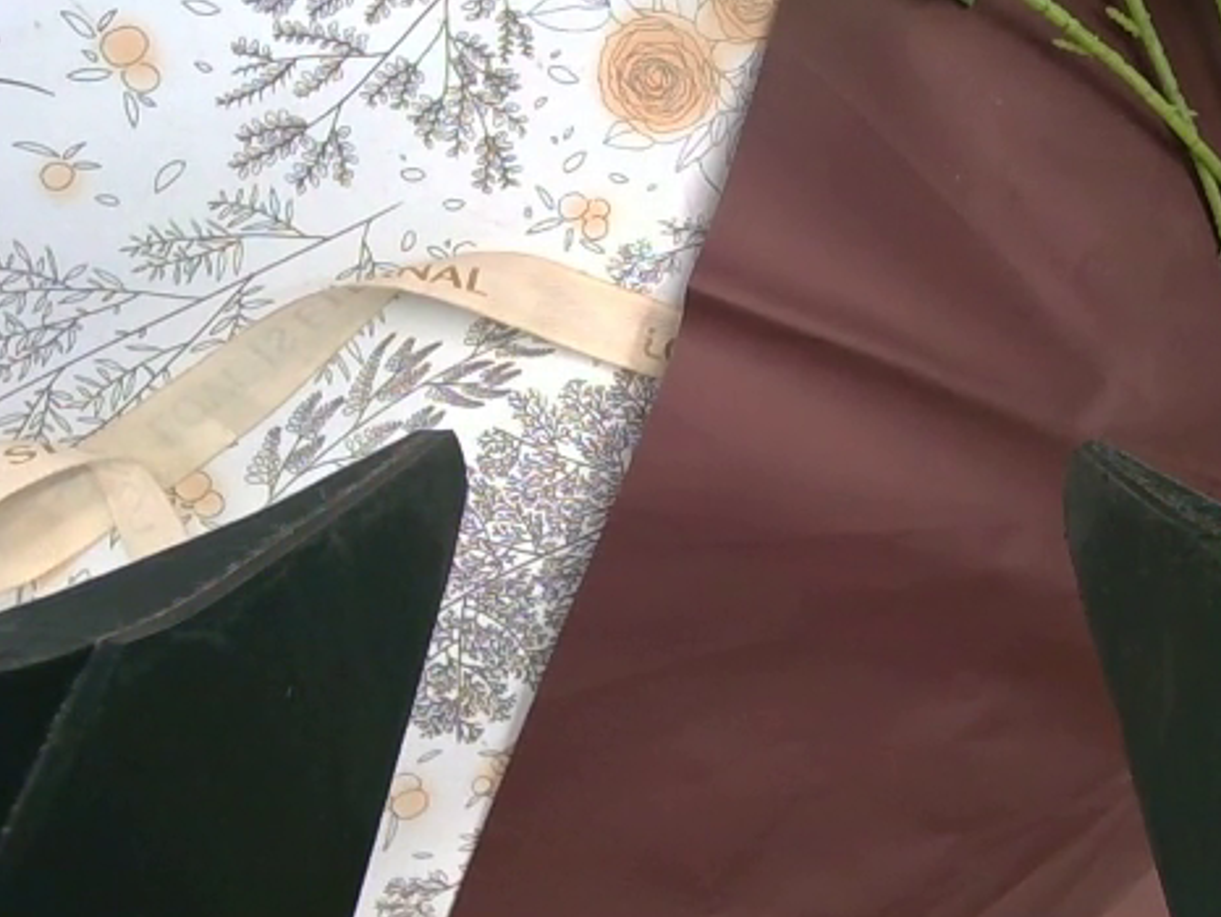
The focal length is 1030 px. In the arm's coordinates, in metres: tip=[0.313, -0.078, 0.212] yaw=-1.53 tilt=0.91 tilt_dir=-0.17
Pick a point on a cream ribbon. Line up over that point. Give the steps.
Cream ribbon: pixel (30, 501)
Where the gripper would land: (611, 393)
Gap right in the picture ≈ -0.166 m
Gap up in the picture ≈ -0.030 m
Picture right, in the arm's axes = (cos(yaw), sin(yaw)) = (cos(-1.53), sin(-1.53)) = (0.041, -0.999)
Picture up, in the arm's axes = (-sin(yaw), cos(yaw)) = (0.999, 0.041)
Move = gap right * picture right + gap up * picture up = -0.166 * (0.041, -0.999) + (-0.030) * (0.999, 0.041) = (-0.037, 0.165) m
Target = tip + move = (0.313, -0.078) + (-0.037, 0.165) = (0.276, 0.087) m
Distance to move = sqrt((-0.037)^2 + 0.165^2) = 0.169 m
Lined up before the move (within 0.02 m)? 0.169 >= 0.02, so no
